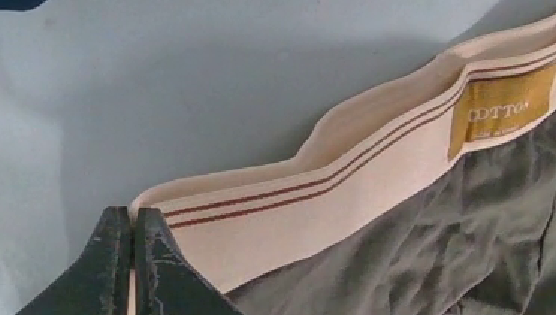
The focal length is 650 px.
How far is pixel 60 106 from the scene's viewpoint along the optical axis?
149 mm

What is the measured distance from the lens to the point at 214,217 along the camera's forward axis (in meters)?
0.177

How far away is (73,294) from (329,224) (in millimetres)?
131

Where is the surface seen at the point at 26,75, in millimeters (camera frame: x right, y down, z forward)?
(-58, -19, 140)

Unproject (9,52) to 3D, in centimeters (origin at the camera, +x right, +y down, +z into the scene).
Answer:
(-6.0, -2.4, 13.6)

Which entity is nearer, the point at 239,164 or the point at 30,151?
the point at 30,151

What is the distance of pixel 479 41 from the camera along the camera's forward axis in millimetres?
237

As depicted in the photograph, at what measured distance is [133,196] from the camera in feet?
0.575

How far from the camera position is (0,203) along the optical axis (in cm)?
15.0

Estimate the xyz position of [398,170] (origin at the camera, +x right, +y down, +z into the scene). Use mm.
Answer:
(38, 4, 224)

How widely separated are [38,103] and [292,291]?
0.125m

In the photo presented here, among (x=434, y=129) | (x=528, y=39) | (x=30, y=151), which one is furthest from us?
(x=528, y=39)

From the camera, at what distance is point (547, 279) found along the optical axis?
36.5cm

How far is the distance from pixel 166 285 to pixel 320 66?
0.116 meters

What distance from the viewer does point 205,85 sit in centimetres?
17.4

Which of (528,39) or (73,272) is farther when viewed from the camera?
(528,39)

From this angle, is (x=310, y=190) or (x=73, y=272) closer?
(x=73, y=272)

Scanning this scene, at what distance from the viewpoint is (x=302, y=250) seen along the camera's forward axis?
0.210 m

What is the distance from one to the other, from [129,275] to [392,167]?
13.3 centimetres

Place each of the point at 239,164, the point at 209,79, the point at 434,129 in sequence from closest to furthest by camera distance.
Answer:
the point at 209,79, the point at 239,164, the point at 434,129

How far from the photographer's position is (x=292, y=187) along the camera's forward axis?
0.193 meters

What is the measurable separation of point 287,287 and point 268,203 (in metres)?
0.055
